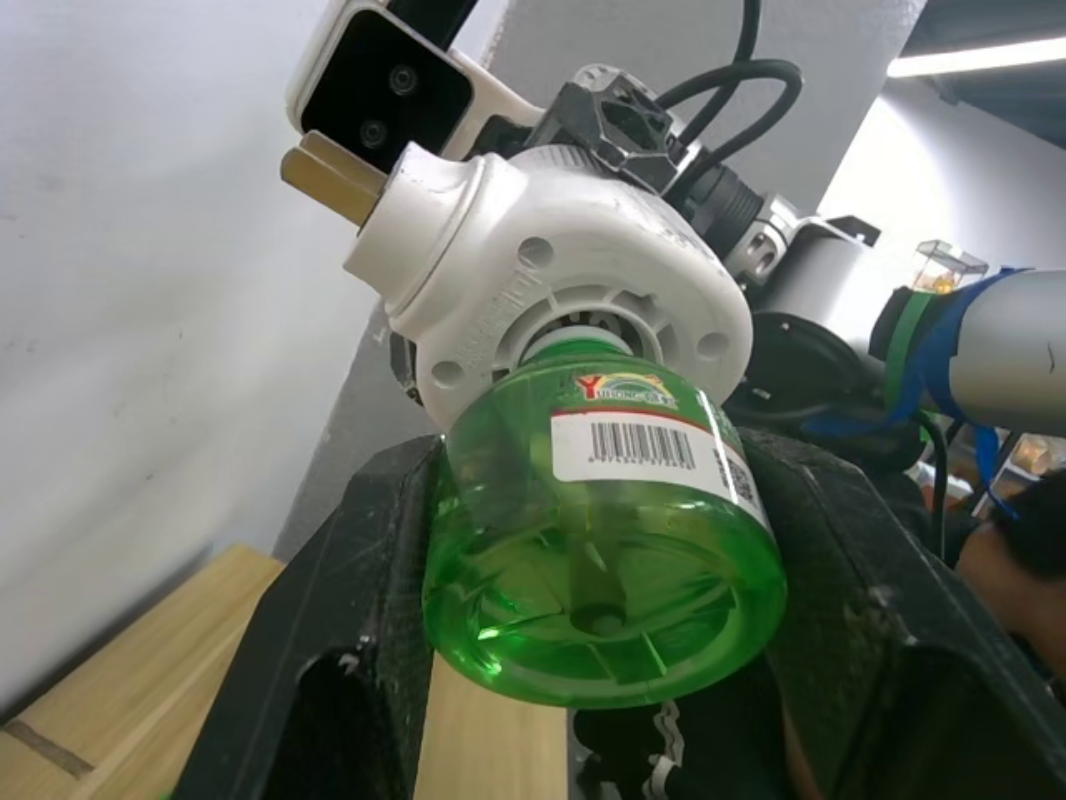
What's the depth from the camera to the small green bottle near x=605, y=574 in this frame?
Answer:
~7.2 cm.
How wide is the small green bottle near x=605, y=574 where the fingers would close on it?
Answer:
~3.9 cm.
